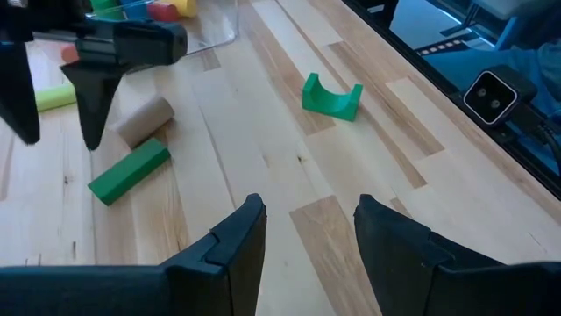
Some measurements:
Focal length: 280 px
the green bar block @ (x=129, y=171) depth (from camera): 0.266 m
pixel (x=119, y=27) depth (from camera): 0.166 m
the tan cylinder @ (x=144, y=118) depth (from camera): 0.291 m
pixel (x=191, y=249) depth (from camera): 0.065 m
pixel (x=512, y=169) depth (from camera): 0.274 m
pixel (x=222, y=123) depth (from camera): 0.316 m
